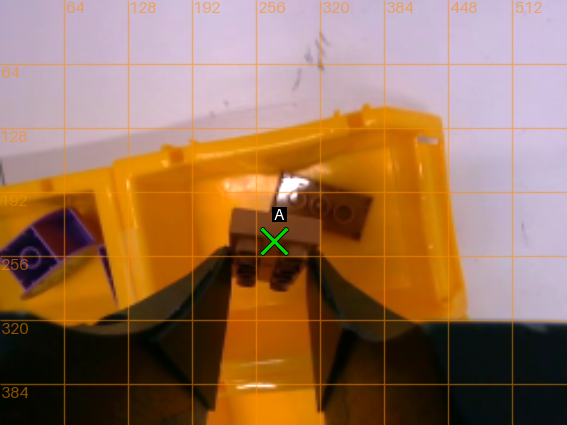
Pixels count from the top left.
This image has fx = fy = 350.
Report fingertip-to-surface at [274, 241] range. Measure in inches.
1.3in

